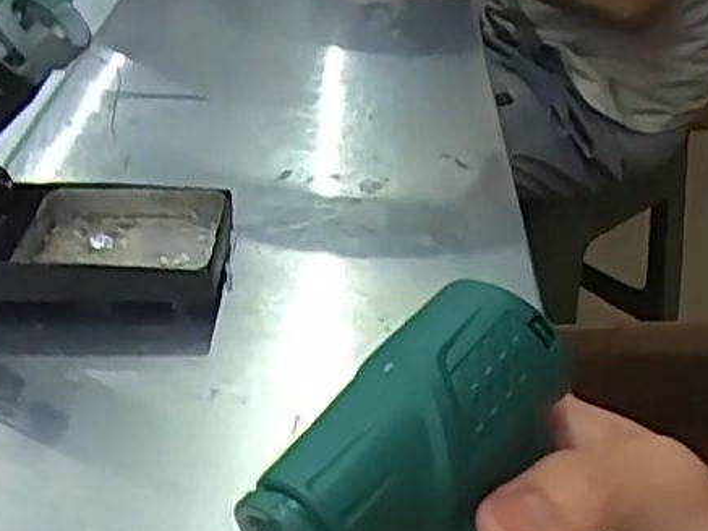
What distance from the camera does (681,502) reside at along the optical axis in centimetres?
23.4

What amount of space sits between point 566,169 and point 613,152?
0.182ft

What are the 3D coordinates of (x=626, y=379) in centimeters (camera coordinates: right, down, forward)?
(31.3, 13.2, 106.6)

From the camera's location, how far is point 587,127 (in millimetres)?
1044

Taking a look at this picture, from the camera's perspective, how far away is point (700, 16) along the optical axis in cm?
97.0

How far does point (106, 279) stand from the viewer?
1.438 ft

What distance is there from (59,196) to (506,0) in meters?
0.803

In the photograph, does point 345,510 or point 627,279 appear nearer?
point 345,510

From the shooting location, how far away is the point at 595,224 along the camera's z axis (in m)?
1.132

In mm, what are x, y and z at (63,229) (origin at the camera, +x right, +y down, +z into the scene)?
(-151, -19, 497)

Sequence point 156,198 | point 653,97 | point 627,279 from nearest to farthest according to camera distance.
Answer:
point 156,198, point 653,97, point 627,279

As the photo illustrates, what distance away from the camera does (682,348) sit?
105.7 cm

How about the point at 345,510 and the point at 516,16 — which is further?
the point at 516,16

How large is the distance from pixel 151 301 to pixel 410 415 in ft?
0.833

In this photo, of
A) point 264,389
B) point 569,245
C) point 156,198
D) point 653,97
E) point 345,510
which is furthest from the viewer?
point 569,245

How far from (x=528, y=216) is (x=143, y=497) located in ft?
2.255

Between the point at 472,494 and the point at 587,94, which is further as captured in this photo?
the point at 587,94

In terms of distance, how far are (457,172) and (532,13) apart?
1.915 ft

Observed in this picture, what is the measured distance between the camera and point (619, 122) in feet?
3.489

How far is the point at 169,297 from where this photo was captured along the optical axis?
0.442 meters

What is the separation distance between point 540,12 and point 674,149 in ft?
0.735

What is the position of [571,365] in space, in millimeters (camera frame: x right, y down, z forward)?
(241, 111, 1032)

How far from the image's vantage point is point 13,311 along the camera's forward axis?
0.442m
